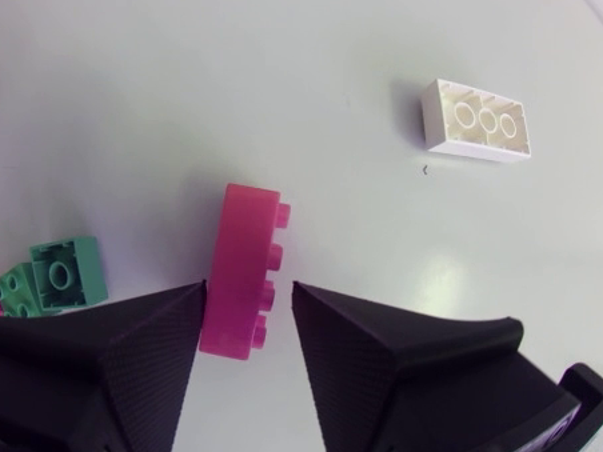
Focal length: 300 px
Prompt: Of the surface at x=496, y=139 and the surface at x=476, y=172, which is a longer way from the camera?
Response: The more distant is the surface at x=476, y=172.

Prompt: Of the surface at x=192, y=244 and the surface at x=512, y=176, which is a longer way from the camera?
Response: The more distant is the surface at x=512, y=176.

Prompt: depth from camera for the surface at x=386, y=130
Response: Maybe 14.1 centimeters.

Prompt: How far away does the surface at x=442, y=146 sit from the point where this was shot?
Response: The camera is 12.8 centimeters from the surface at x=442, y=146.

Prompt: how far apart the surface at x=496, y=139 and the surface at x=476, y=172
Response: Somewhere around 2.5 centimeters.

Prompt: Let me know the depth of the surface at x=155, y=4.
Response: 12.7 centimeters or so.

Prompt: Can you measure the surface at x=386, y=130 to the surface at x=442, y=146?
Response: roughly 2.9 centimeters

